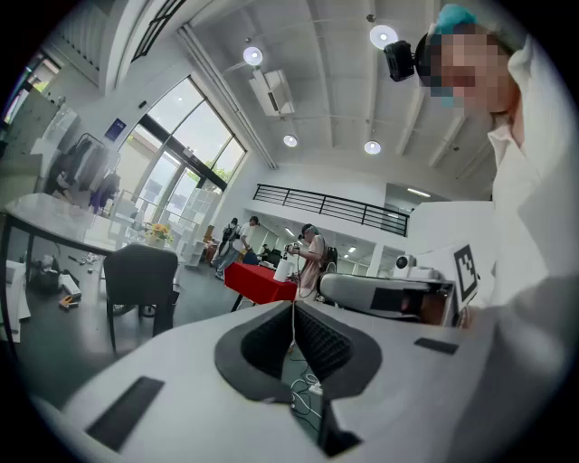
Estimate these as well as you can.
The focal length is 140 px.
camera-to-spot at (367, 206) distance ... 4.4 meters
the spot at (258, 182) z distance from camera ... 6.0 meters
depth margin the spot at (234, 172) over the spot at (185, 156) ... 1.9 meters
